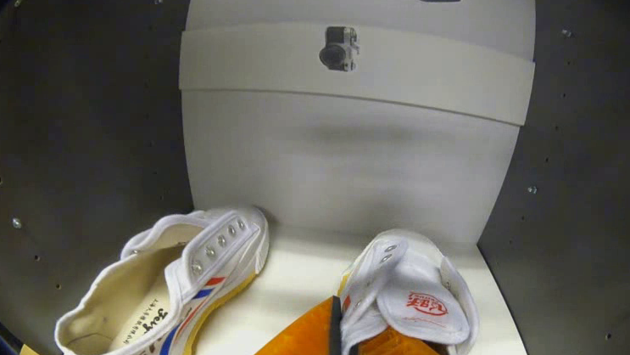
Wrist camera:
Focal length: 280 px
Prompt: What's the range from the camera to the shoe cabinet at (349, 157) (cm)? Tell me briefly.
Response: The distance from the camera to the shoe cabinet at (349, 157) is 26.8 cm.

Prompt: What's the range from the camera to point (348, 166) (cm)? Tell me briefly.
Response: The distance from the camera to point (348, 166) is 27.2 cm.

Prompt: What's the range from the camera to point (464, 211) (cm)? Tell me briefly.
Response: The distance from the camera to point (464, 211) is 26.7 cm.

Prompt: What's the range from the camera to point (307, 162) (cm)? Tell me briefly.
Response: The distance from the camera to point (307, 162) is 27.8 cm.

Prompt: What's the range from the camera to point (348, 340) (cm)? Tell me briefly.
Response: The distance from the camera to point (348, 340) is 9.7 cm.

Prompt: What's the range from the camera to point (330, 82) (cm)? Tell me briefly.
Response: The distance from the camera to point (330, 82) is 24.2 cm.

